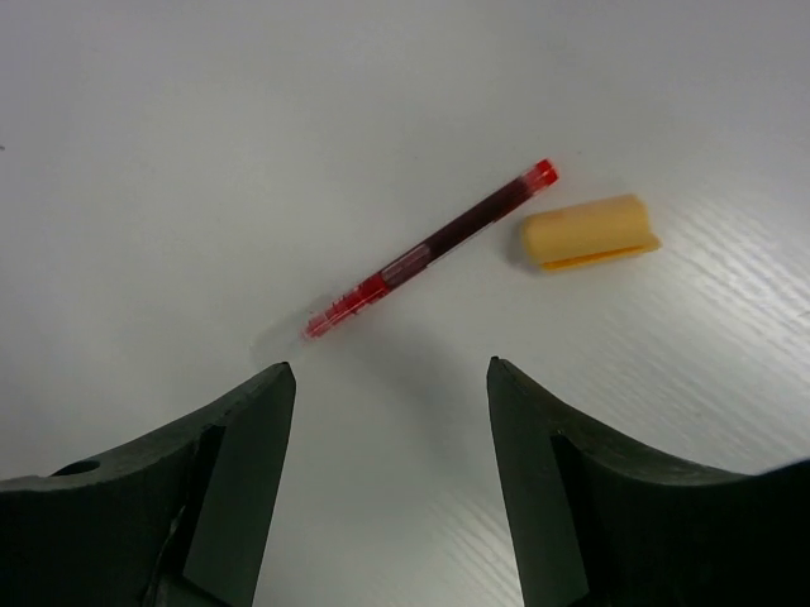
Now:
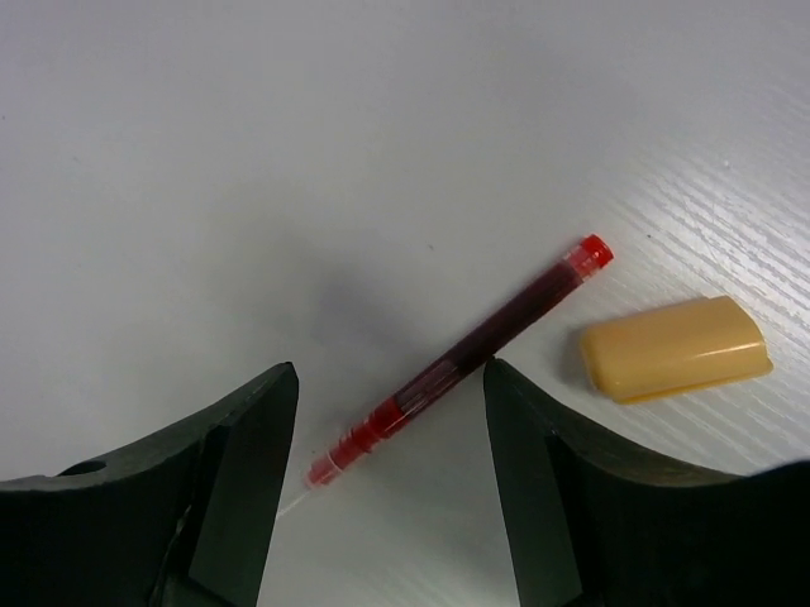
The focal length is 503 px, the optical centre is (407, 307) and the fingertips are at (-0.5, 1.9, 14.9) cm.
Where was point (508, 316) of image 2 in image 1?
[475, 214]
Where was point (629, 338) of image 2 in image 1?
[555, 224]
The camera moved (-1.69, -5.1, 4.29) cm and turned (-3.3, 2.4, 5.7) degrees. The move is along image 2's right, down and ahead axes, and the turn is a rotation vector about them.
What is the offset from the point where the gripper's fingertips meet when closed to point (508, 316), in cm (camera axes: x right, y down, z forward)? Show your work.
Same point in image 1: (475, 214)
Lens distortion: small
Corrected for the turn = (475, 214) rotated by (3.3, -2.4, -5.7) degrees = (443, 179)
Parallax in y = 179 - 316 = -137 px
Pixels from centre = 179 - 307 = -128 px
Depth = (focal length × move down - pixels from centre × move ahead) / parallax = (503 × (-5.1) - (-128) × 4.29) / (-137) = (-2565.3 - (-549.12)) / (-137) = -2016.18 / (-137) = 14.7 cm
Right of the camera = (x - centre x) × depth / focal length = (508 - 407) × 14.7 / 503 = 3.0 cm
Down from the camera = (y - centre y) × depth / focal length = (316 - 307) × 14.7 / 503 = 0.3 cm
From the fingertips = (right, down, depth) - fingertips = (3.0, 0.3, 14.7) - (-0.5, 1.9, 14.9) = (3.5, -1.6, -0.2) cm
Between the fingers? maybe
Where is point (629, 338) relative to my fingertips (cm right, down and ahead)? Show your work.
Same point in image 1: (555, 224)
Lens distortion: small
Corrected for the turn = (555, 224) rotated by (3.3, -2.4, -5.7) degrees = (524, 182)
Parallax in y = 182 - 338 = -156 px
Pixels from centre = 182 - 307 = -125 px
Depth = (focal length × move down - pixels from centre × move ahead) / parallax = (503 × (-5.1) - (-125) × 4.29) / (-156) = (-2565.3 - (-536.25)) / (-156) = -2029.05 / (-156) = 13.0 cm
Right of the camera = (x - centre x) × depth / focal length = (629 - 407) × 13.0 / 503 = 5.7 cm
Down from the camera = (y - centre y) × depth / focal length = (338 - 307) × 13.0 / 503 = 0.8 cm
From the fingertips = (right, down, depth) - fingertips = (5.7, 0.8, 13.0) - (-0.5, 1.9, 14.9) = (6.2, -1.1, -1.9) cm
Between the fingers? no
